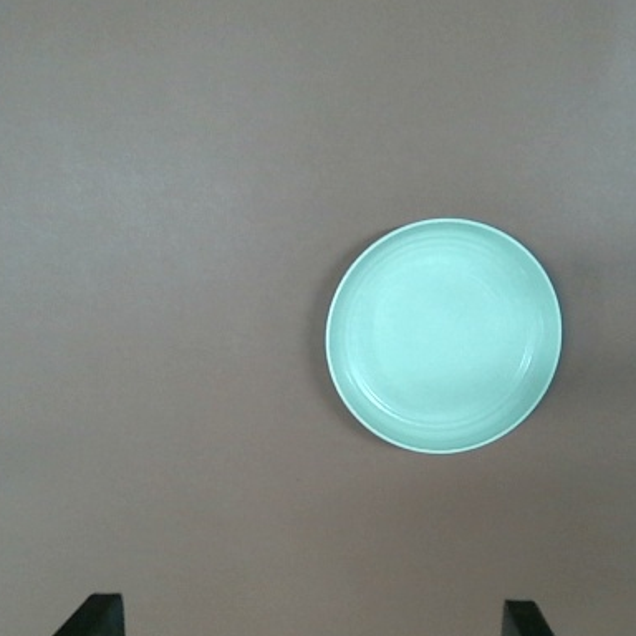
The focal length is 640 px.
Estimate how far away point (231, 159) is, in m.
0.525
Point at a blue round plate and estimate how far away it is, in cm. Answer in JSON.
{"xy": [443, 320], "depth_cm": 55.8}
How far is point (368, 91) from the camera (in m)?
0.516
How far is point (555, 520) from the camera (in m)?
0.609
